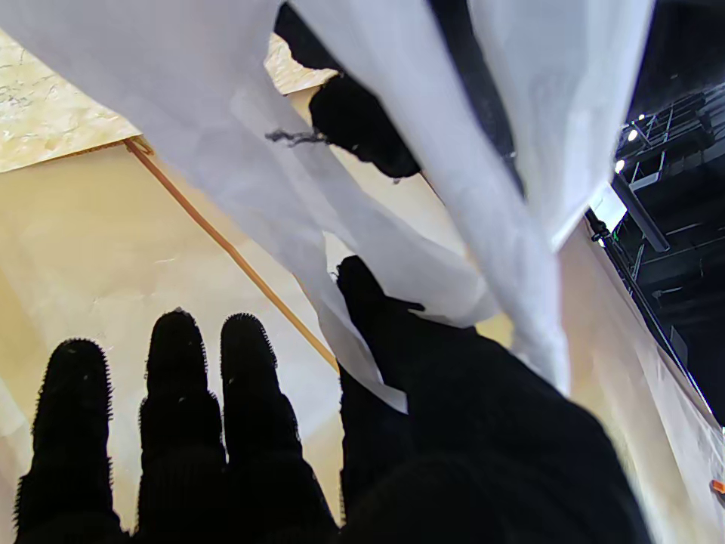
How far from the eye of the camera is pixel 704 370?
7.538 feet

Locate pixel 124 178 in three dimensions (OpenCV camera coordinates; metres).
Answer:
(-0.264, -0.104, 0.425)

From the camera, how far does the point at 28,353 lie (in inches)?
11.78

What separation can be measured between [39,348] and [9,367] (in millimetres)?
24

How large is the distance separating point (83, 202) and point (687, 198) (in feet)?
12.258

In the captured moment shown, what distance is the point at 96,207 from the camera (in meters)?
0.390

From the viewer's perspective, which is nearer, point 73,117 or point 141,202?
point 73,117

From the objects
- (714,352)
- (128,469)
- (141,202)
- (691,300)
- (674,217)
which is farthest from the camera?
(674,217)

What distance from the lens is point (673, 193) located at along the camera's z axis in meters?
3.236

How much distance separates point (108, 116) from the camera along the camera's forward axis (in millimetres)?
373

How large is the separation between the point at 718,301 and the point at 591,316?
231.2 centimetres

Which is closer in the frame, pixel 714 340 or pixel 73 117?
pixel 73 117

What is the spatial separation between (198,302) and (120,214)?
0.124 meters

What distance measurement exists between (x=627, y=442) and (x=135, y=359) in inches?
29.31

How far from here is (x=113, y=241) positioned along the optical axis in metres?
0.387

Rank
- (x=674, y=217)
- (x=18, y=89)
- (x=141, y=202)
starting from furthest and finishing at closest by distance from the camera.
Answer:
(x=674, y=217) > (x=141, y=202) > (x=18, y=89)

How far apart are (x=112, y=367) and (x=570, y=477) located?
1.239 ft

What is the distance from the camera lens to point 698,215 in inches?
118.58

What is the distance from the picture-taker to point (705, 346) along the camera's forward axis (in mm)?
2395

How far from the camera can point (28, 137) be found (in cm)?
32.3

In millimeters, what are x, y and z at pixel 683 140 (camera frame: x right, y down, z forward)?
(2325, -960, 3327)

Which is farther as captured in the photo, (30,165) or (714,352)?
(714,352)

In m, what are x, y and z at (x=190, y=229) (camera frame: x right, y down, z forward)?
(-0.200, -0.050, 0.456)
